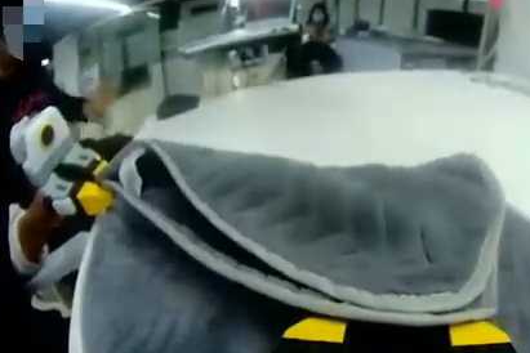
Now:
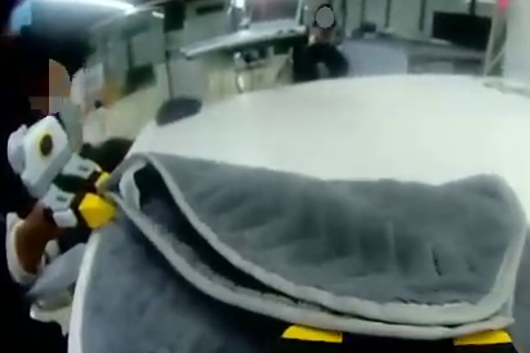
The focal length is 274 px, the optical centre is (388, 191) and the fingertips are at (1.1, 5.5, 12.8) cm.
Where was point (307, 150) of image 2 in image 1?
[301, 139]
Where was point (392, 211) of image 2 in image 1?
[382, 193]
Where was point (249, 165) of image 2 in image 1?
[246, 151]
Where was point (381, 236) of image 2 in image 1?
[371, 217]
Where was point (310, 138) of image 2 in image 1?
[304, 129]
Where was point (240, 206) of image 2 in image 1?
[239, 189]
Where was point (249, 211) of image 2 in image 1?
[248, 193]
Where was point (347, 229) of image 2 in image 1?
[341, 212]
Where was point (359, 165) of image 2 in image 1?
[352, 155]
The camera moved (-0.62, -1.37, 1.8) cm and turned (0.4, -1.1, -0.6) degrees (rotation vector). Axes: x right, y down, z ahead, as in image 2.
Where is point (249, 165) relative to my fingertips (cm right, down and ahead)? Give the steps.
In image 1: (246, 151)
Lens distortion: too large to triangulate
Depth by eye ~ 26.0 cm
Right of the camera ~ -14.5 cm
Down from the camera ~ -2.7 cm
Offset = (right, down, depth) - fingertips = (-14.5, -2.7, 26.0) - (1.1, 5.5, 12.8) = (-15.6, -8.2, 13.2) cm
Is that point where the fingertips would close? no
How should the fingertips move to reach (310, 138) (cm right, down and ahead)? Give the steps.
In image 1: (304, 129)
Lens distortion: small
Without the rotation = (304, 129) rotated by (-0.4, 1.1, 0.6) degrees = (310, 131)
Disparity in y = 131 - 138 = -7 px, too small to triangulate
Depth by eye ~ 32.2 cm
Right of the camera ~ -9.6 cm
Down from the camera ~ -6.5 cm
Offset = (right, down, depth) - fingertips = (-9.6, -6.5, 32.2) - (1.1, 5.5, 12.8) = (-10.7, -12.0, 19.4) cm
Is that point where the fingertips would close? no
